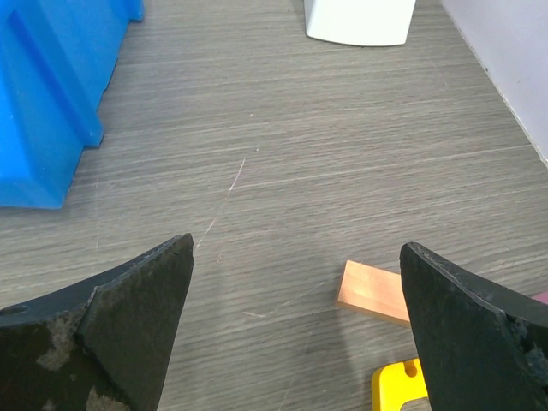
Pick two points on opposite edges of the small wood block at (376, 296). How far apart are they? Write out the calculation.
True span ≈ 2.7 cm
Edge pixels: (371, 315), (385, 270)
Span in pixels = √((385 - 371)² + (315 - 270)²) = 47 px
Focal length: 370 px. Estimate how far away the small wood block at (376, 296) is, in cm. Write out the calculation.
Distance = focal length × true span / span in pixels = 370 × 2.7 / 47 = 21.3 cm
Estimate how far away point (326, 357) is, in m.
0.201
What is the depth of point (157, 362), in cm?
11.7
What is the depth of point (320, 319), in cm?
21.0
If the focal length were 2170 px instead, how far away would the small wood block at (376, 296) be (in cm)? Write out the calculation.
Distance = focal length × true span / span in pixels = 2170 × 2.7 / 47 = 124.7 cm
